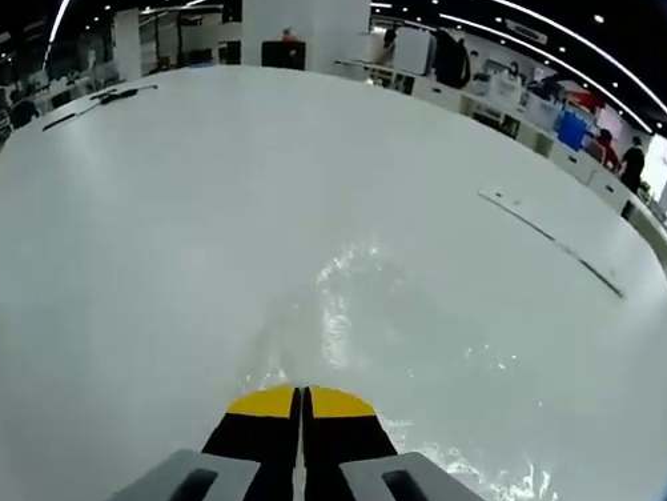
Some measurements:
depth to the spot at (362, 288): 19.3 cm.
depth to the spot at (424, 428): 12.5 cm.
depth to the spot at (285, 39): 178.3 cm.
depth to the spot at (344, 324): 16.9 cm.
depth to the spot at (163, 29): 318.2 cm.
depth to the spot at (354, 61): 197.5 cm.
